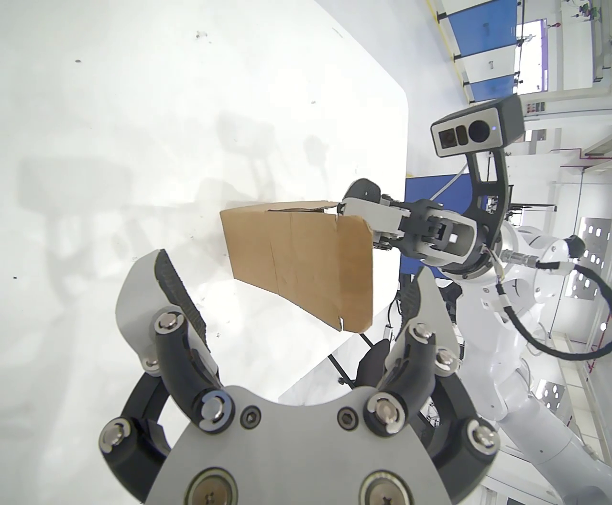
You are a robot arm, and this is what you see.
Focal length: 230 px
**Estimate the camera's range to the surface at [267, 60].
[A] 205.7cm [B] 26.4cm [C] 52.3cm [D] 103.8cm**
B

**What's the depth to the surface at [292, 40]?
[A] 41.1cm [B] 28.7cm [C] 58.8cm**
B

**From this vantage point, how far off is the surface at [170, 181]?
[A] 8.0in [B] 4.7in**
A

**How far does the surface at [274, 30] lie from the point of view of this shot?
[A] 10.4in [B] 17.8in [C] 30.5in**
A

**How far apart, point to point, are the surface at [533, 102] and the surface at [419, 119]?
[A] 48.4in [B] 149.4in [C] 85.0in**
B

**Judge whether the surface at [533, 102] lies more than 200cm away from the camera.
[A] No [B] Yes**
B

